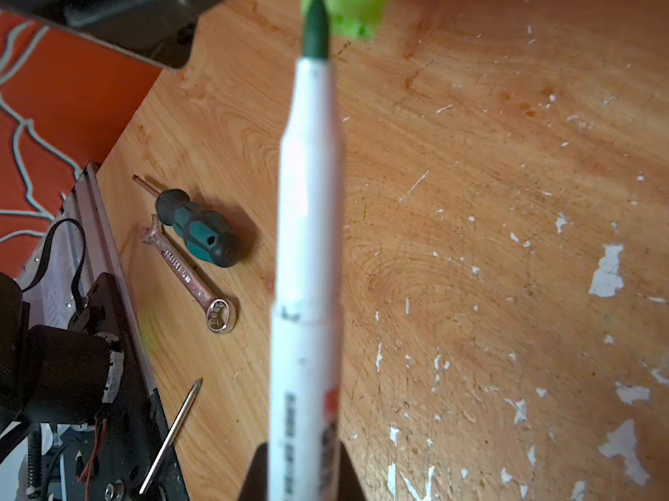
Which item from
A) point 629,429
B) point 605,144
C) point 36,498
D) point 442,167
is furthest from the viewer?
point 36,498

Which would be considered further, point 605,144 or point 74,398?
point 74,398

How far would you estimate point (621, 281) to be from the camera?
6.52 inches

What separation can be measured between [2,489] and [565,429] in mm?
481

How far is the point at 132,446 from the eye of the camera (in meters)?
0.29

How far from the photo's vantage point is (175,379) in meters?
0.30

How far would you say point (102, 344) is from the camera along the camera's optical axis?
1.059 ft

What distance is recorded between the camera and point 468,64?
232mm

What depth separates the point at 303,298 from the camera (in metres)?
0.06

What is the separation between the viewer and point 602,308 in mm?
166

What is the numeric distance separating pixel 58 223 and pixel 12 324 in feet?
1.03

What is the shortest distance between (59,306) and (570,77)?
1.600 feet

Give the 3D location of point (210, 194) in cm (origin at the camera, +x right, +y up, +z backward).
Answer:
(-10.4, 4.4, -34.2)

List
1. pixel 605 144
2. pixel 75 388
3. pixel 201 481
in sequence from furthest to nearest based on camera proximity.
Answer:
pixel 75 388
pixel 201 481
pixel 605 144

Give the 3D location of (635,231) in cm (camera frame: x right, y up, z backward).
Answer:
(11.1, 0.7, -16.7)

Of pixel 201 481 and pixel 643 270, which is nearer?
pixel 643 270

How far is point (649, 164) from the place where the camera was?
0.560ft

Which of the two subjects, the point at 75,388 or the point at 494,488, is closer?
the point at 494,488

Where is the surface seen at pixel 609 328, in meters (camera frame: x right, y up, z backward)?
(0.098, -0.025, -0.164)

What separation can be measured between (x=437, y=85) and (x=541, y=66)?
5.3 cm

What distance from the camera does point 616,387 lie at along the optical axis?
0.16m

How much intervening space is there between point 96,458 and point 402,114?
0.31 metres

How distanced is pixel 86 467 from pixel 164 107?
32.7 centimetres
